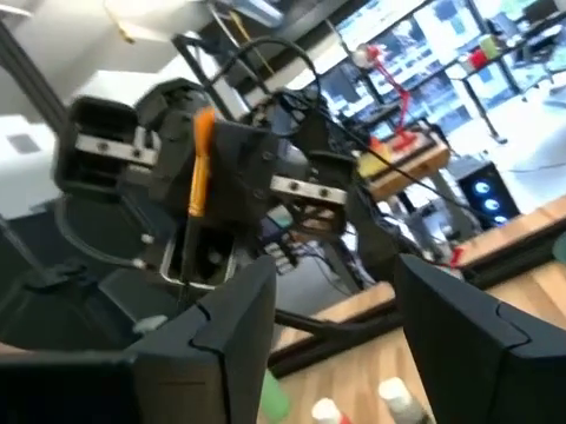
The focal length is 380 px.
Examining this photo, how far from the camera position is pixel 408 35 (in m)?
4.17

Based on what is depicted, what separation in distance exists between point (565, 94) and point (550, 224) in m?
4.33

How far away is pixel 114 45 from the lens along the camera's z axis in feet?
10.45

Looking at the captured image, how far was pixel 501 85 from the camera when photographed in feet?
13.53

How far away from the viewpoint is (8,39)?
2.279 feet

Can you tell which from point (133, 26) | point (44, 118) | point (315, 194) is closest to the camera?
point (315, 194)

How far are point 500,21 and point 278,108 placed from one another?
4.51 meters

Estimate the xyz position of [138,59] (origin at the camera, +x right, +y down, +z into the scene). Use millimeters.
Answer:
(-1262, -1340, 3414)

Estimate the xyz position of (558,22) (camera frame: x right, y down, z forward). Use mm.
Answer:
(2794, -1922, 3668)

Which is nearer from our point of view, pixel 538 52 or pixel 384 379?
pixel 384 379

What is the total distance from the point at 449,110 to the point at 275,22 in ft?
7.42

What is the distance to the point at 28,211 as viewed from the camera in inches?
121.65

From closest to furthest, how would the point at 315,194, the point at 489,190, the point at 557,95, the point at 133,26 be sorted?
the point at 315,194
the point at 489,190
the point at 133,26
the point at 557,95

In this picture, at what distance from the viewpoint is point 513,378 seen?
0.06 m

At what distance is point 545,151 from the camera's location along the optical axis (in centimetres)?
298.5

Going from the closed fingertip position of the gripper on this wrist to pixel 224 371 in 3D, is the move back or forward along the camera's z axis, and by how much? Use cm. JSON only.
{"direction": "back", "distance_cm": 4.6}

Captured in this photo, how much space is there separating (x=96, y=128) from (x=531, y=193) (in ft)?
9.62

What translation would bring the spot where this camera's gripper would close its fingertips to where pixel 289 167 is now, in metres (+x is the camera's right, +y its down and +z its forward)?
(-0.013, -0.047, 0.144)

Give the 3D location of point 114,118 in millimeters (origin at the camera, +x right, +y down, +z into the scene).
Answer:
(-108, -60, 252)

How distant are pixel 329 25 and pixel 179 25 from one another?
6.042 feet

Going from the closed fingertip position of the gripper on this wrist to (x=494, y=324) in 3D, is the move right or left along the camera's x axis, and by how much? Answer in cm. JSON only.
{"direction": "right", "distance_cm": 1.9}

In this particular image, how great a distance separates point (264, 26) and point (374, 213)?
4459 mm

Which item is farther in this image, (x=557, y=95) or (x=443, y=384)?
(x=557, y=95)

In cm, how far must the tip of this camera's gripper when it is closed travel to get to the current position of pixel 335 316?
75.0

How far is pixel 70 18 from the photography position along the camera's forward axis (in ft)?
9.24

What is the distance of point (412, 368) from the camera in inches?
21.58

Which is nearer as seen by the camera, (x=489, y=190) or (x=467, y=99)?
(x=489, y=190)
